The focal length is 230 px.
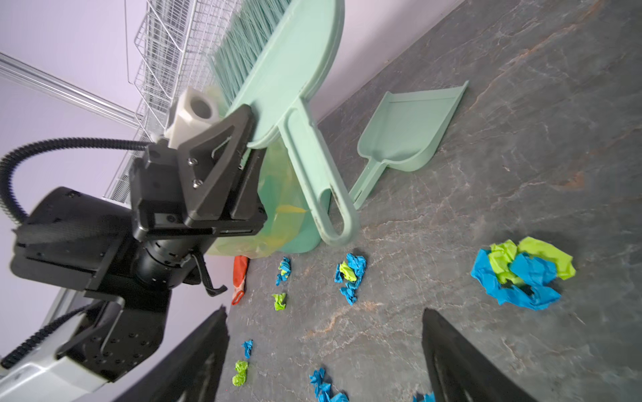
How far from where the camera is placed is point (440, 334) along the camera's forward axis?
82 mm

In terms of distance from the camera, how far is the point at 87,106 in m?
0.685

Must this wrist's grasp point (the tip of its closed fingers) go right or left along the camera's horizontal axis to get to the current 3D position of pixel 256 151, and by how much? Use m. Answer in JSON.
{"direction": "left", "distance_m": 0.049}

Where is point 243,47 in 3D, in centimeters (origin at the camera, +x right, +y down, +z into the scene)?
(-6.2, -10.4, 17.1)

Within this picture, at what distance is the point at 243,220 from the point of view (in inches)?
7.70

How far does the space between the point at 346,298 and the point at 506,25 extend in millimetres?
388

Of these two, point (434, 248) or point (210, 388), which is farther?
point (434, 248)

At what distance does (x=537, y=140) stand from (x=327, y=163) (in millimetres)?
226

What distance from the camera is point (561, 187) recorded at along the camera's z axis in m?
0.190

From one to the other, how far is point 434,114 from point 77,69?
92.3 cm

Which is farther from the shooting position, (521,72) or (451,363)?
(521,72)

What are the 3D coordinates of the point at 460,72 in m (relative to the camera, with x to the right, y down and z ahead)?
(0.185, -0.154, 0.306)

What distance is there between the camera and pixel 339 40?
0.119 metres

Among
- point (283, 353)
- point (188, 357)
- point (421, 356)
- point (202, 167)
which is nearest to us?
point (188, 357)

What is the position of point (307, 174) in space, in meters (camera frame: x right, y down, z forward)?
(-0.009, -0.010, 0.124)

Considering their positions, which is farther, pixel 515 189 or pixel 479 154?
pixel 479 154

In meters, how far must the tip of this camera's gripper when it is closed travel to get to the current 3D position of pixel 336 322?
0.280

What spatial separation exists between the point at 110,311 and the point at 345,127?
445mm

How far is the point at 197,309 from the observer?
722 millimetres

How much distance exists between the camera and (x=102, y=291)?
0.650 feet

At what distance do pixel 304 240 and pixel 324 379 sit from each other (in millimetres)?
196

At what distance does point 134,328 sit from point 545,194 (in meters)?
0.387

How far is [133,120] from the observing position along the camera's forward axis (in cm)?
73.5

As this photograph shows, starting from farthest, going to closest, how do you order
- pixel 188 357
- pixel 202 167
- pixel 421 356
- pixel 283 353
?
pixel 283 353
pixel 421 356
pixel 202 167
pixel 188 357

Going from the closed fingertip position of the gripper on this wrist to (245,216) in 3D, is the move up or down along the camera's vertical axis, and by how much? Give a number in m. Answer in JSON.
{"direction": "up", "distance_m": 0.033}

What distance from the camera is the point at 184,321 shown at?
27.49 inches

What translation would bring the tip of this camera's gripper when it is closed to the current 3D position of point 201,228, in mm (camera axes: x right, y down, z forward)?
(-96, -25, 82)
